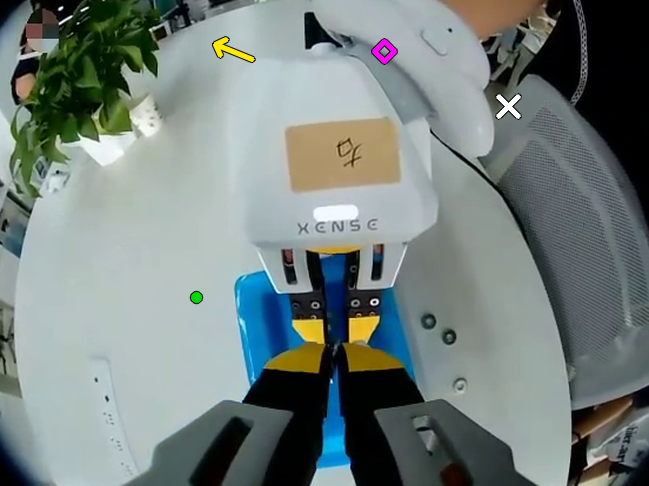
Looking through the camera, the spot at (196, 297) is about 24 centimeters away.
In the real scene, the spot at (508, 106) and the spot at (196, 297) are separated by 46 centimeters, point to point.
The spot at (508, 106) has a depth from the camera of 23 centimeters.
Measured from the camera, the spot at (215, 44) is 57 centimeters away.
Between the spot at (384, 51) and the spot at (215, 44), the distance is 89 centimeters.
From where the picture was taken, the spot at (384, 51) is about 4 centimeters away.
